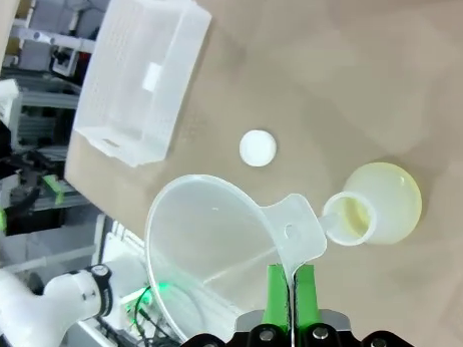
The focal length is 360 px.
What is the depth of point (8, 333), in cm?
50.6
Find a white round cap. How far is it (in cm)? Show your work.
Pixel: (259, 145)
Edge pixels: (258, 129), (258, 165)
Apparent size = 165 - 129 = 36 px
Physical size: about 5.3 cm
Depth = focal length * physical size / apparent size = 360 * 5.3 / 36 = 53.0 cm
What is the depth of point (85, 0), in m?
2.270
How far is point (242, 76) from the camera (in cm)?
54.0
